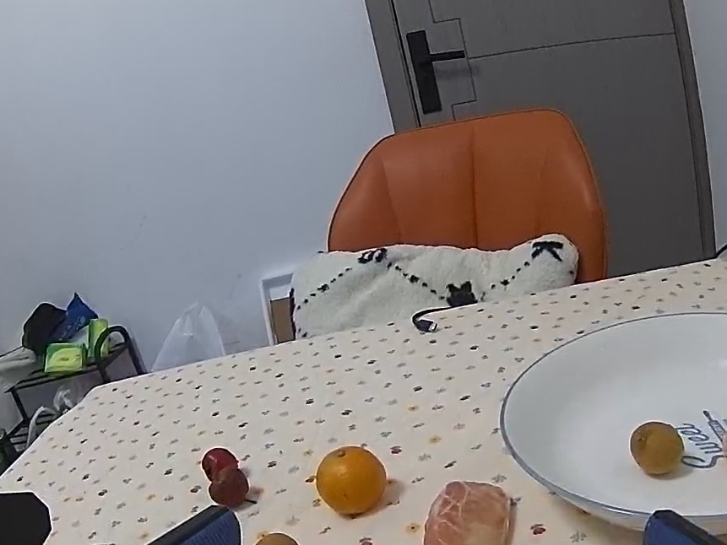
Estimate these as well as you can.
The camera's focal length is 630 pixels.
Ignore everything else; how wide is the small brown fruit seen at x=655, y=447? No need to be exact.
Around 3 centimeters across.
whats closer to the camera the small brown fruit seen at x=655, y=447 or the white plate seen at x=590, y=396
The closer one is the small brown fruit.
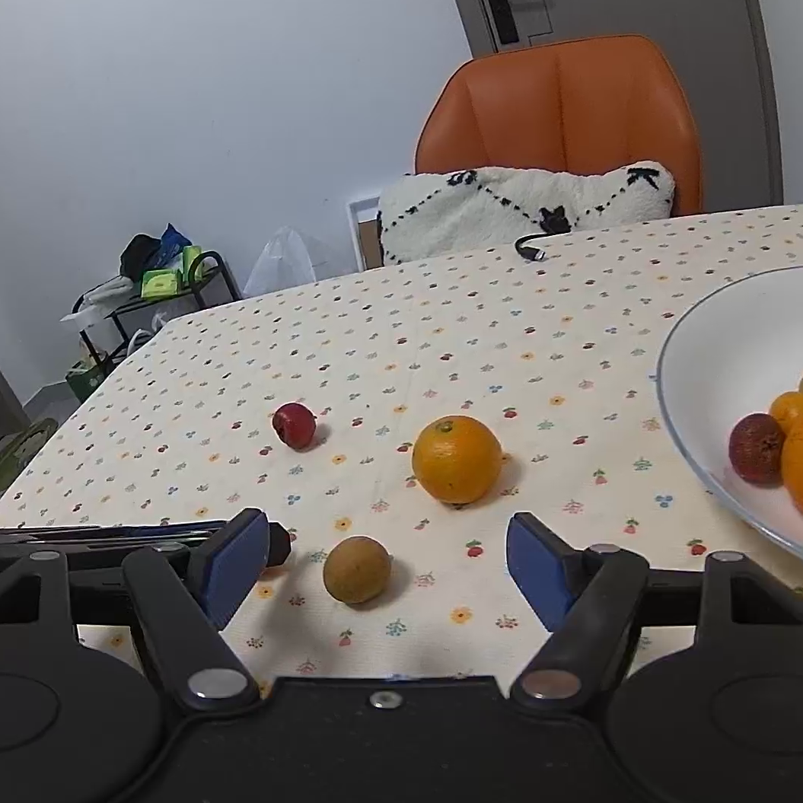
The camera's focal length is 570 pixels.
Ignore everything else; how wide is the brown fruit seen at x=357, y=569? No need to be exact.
Around 3 centimeters across.
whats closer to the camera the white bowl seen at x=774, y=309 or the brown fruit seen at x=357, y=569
The closer one is the brown fruit.
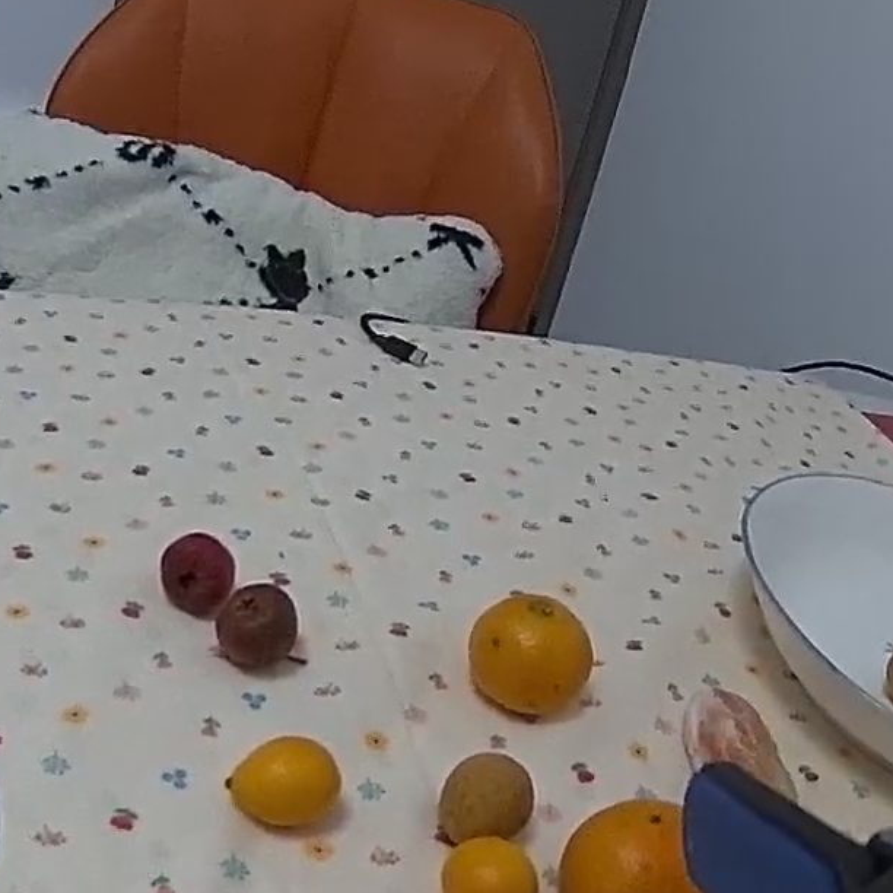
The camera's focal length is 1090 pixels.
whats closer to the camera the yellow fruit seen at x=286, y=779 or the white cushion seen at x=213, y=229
The closer one is the yellow fruit.
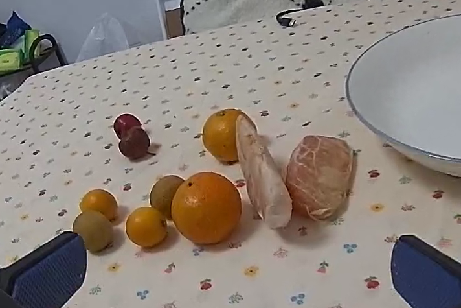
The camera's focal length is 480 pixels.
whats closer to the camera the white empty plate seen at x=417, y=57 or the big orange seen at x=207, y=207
The closer one is the big orange.
